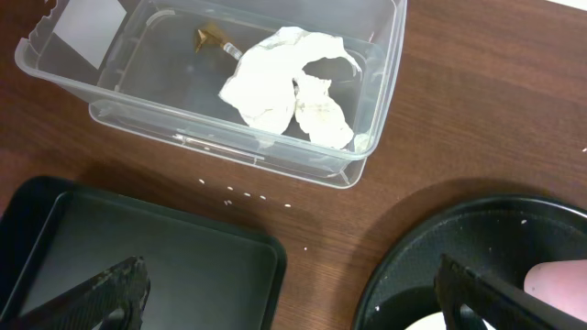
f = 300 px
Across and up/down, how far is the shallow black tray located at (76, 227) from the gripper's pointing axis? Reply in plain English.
Move 23.4 centimeters left and 12.8 centimeters down.
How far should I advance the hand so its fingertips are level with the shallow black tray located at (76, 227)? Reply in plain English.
Close to 18.5 centimeters.
